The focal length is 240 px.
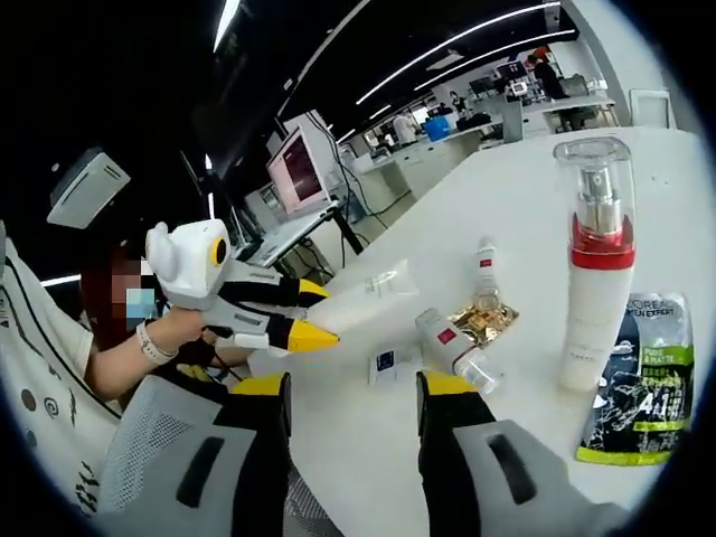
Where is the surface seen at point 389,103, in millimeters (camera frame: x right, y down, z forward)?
(853, -4048, 4715)

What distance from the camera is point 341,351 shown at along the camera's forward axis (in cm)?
31.2

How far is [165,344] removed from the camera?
193 mm

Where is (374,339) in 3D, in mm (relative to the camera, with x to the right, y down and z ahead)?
(25, 93, 300)

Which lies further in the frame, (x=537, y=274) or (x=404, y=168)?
(x=404, y=168)

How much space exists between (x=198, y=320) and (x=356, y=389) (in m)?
0.18

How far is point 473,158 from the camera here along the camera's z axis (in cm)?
84.6

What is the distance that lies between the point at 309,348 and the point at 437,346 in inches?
4.68

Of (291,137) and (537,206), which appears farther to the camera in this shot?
(291,137)

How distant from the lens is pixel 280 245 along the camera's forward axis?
571 mm

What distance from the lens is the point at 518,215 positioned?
1.089 ft

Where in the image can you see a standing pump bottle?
(593, 269)

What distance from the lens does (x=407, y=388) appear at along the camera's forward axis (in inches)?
8.14

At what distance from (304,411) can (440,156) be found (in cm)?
269.2

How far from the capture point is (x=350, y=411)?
21.7cm

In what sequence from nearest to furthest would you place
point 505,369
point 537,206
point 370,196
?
point 505,369 → point 537,206 → point 370,196

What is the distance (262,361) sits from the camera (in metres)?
0.40

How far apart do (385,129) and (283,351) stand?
5862mm
